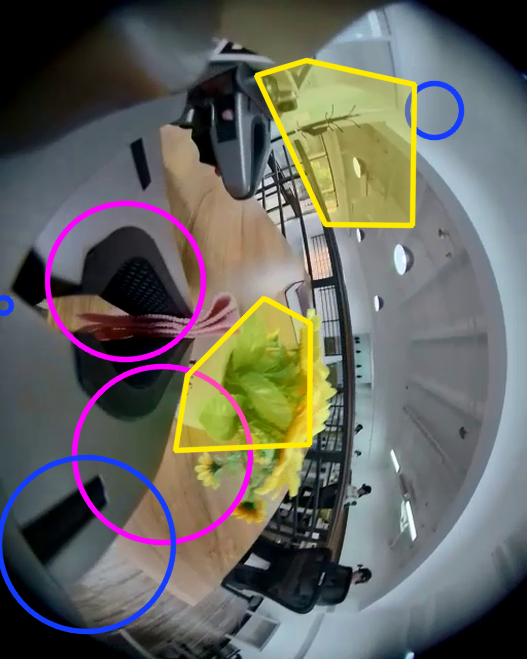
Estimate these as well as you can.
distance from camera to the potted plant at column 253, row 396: 5.2 inches
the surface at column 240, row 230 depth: 12.4 inches
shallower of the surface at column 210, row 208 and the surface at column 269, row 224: the surface at column 210, row 208
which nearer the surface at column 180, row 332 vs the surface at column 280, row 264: the surface at column 180, row 332
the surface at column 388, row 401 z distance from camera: 178.2 inches
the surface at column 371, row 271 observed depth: 196.0 inches
